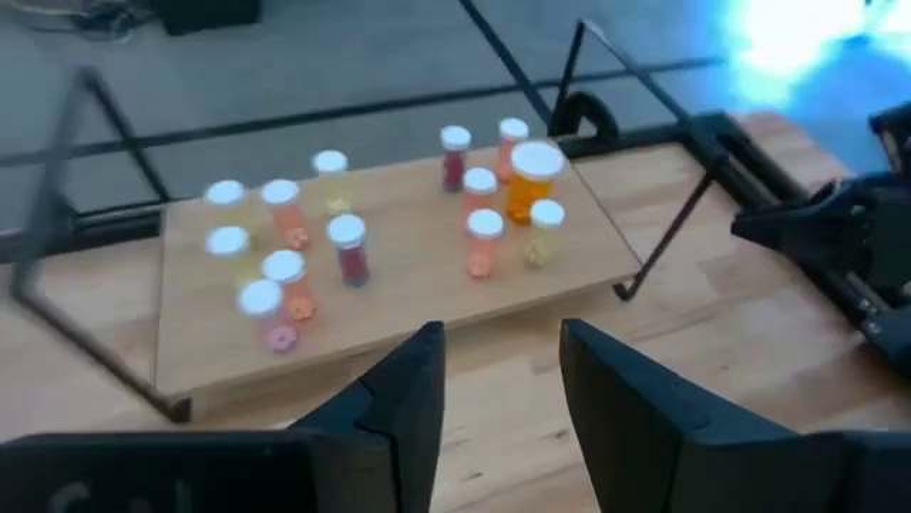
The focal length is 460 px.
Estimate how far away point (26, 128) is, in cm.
174.5
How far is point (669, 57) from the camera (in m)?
2.400
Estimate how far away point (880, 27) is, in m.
2.765
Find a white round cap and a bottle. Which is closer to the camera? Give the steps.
White round cap: pixel (346, 230), depth ≈ 35.1 cm
Bottle: pixel (282, 264), depth ≈ 31.1 cm
Comparison: 31.1 < 35.1
Closer to the camera: bottle
